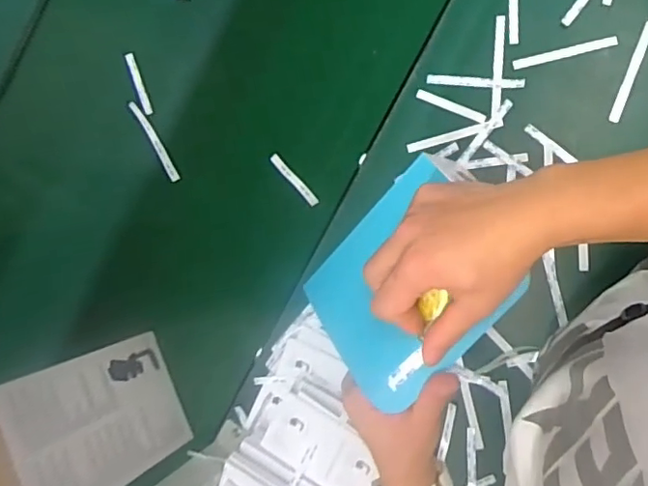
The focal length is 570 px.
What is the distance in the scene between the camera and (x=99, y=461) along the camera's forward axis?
725mm

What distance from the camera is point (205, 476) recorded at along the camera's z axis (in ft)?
2.510

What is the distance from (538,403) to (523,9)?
1.414ft

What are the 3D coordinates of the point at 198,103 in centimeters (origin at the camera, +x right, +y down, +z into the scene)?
(-16.0, -19.4, 82.4)

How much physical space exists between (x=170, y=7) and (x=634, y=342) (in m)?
0.688

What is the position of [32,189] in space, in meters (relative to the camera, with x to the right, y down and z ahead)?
(-0.454, -0.095, 1.062)

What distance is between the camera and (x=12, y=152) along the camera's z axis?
100.7cm

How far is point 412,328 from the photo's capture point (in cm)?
38.2

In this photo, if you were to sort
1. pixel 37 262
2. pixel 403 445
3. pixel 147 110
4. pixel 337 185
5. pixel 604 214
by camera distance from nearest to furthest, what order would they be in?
1. pixel 604 214
2. pixel 403 445
3. pixel 337 185
4. pixel 147 110
5. pixel 37 262

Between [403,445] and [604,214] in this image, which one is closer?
[604,214]

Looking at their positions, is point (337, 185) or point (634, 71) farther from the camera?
point (337, 185)

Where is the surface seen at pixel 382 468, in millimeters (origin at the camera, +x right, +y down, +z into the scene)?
(50, 168, 451)

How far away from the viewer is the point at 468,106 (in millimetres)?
636

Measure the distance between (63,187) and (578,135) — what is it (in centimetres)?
85.2

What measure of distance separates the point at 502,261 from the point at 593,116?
1.148 feet

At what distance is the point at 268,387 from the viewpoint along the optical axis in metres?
0.772

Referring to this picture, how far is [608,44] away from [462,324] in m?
0.400

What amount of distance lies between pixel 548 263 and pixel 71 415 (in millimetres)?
552

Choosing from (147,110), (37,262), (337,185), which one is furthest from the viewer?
(37,262)

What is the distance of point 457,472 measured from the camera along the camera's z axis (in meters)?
0.693

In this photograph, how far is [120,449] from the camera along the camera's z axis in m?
0.750

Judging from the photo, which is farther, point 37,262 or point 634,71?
point 37,262

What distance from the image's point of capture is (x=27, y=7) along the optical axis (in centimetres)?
85.9
